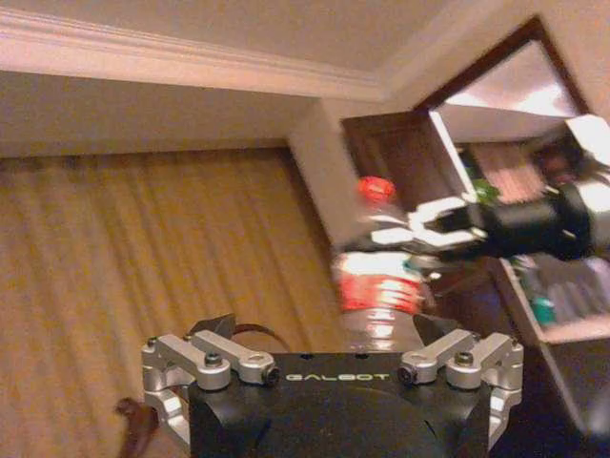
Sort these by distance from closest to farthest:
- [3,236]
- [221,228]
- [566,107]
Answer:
[3,236] < [566,107] < [221,228]

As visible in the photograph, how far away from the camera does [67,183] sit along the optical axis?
6.989 feet

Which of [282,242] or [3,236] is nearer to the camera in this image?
[3,236]

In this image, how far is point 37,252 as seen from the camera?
1.918 metres

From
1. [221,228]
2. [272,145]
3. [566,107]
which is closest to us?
[566,107]

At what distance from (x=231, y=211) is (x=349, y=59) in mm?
1354

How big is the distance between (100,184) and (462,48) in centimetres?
248.9

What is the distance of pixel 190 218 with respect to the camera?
8.291ft

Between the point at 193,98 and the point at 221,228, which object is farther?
the point at 221,228

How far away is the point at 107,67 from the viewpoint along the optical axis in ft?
5.366

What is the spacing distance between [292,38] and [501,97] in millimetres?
1339

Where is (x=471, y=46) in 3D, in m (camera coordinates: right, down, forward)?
(1.086, -1.233, 2.453)

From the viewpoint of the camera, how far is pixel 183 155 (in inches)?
105.83

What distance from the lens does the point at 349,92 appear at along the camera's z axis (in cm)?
269.7

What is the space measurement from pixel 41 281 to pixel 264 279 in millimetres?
1318

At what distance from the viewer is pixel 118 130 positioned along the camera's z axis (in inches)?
81.12

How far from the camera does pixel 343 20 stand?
2.158 metres

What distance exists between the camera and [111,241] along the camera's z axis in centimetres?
215.8

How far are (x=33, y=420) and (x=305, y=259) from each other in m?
1.896

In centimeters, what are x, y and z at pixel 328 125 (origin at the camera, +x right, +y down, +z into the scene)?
(14.3, -70.9, 246.2)

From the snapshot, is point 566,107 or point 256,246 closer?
point 566,107

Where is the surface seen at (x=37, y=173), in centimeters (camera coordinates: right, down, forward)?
(-148.6, -33.3, 205.7)

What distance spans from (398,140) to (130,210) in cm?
177.6
